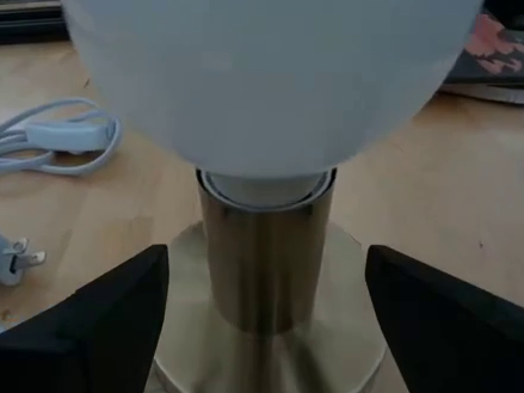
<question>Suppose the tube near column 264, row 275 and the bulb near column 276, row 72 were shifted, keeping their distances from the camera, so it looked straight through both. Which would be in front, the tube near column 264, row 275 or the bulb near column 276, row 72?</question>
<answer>The bulb</answer>
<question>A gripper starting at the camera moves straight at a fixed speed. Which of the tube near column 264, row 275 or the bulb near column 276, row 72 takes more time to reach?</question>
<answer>The tube</answer>
